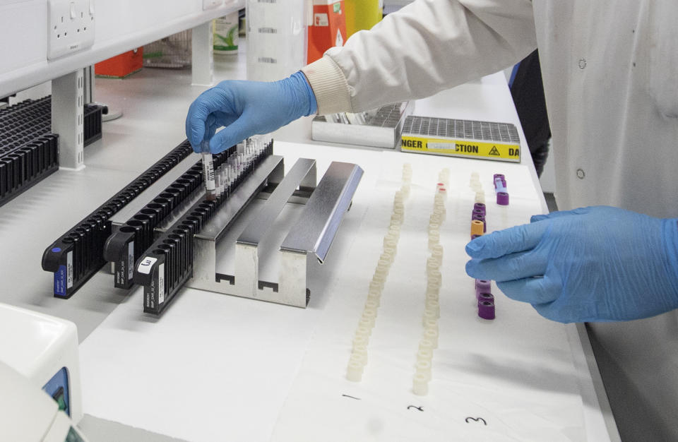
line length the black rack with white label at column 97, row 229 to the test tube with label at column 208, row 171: 6 inches
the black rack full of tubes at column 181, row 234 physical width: 1 inch
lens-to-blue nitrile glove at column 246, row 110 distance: 46 inches
